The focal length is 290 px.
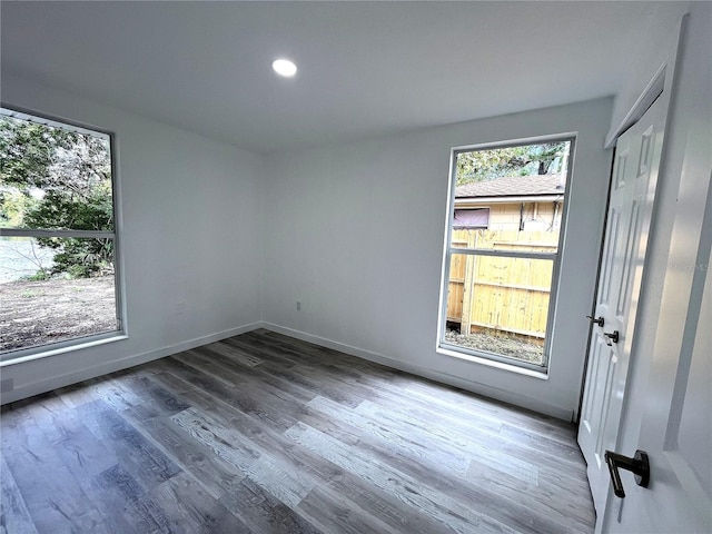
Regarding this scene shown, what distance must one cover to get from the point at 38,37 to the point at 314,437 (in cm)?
295

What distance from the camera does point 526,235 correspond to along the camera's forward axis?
247 centimetres

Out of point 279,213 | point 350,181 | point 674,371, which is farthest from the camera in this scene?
point 279,213

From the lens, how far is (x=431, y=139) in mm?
2727

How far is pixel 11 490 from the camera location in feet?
4.91

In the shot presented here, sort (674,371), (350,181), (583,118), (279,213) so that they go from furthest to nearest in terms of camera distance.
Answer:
1. (279,213)
2. (350,181)
3. (583,118)
4. (674,371)

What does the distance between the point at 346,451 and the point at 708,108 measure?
84.0 inches

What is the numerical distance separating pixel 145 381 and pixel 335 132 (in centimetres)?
297

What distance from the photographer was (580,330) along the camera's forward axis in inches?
87.3

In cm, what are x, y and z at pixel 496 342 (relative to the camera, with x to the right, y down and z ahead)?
(131, 70, 269)

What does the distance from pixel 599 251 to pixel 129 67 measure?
3.48 m

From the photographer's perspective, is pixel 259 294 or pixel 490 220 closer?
pixel 490 220

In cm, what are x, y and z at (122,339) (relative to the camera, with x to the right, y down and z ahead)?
(-225, 70, 280)

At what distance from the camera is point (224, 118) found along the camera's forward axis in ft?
8.87

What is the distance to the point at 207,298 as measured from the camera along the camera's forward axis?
3498 mm

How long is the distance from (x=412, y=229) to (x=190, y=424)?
2439mm

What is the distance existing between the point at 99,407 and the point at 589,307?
3.79m

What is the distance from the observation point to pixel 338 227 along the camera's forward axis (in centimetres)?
338

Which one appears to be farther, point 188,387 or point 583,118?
point 188,387

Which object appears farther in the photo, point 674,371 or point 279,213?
point 279,213

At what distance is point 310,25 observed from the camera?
1.48 meters

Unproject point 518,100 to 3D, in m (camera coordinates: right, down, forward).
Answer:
(1.21, -1.23, 2.14)

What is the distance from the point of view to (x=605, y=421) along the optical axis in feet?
4.93
